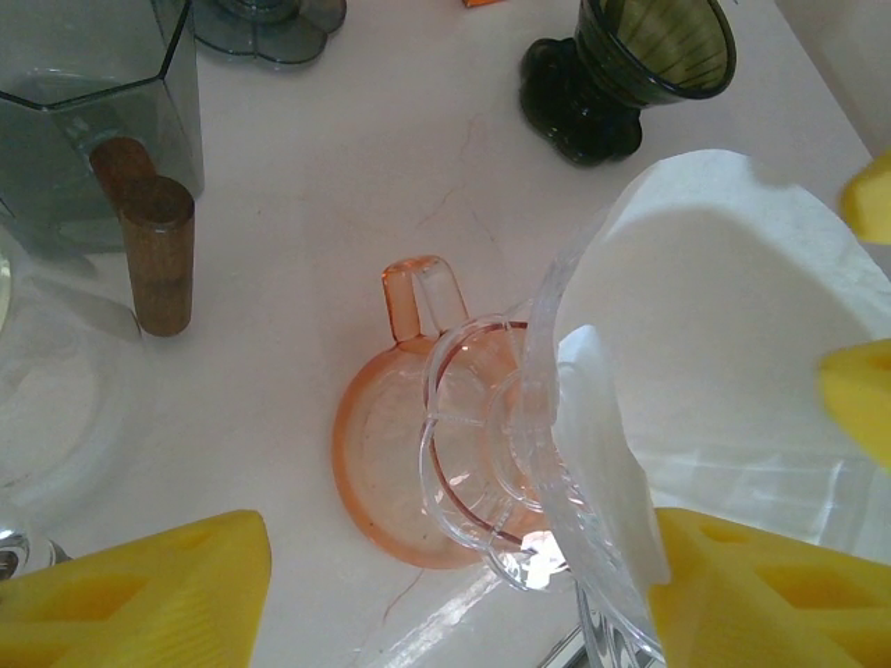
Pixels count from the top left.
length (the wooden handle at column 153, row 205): 7.2 cm
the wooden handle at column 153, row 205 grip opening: 2.1 cm
